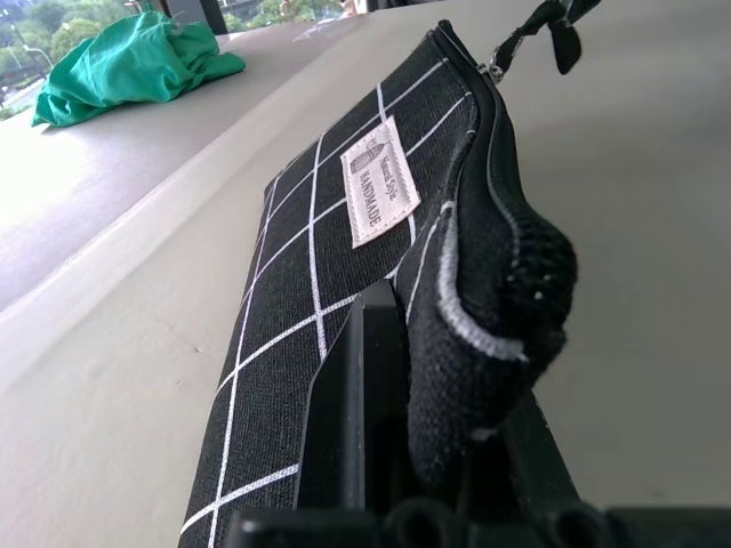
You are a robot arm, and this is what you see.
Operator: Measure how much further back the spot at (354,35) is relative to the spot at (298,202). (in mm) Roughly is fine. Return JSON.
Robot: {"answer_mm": 333}
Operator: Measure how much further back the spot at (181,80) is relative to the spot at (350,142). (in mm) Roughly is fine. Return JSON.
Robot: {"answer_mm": 263}
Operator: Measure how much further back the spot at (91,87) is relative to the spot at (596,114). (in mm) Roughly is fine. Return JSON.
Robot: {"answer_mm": 211}
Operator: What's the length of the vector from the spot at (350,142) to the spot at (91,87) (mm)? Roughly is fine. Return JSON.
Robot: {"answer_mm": 403}
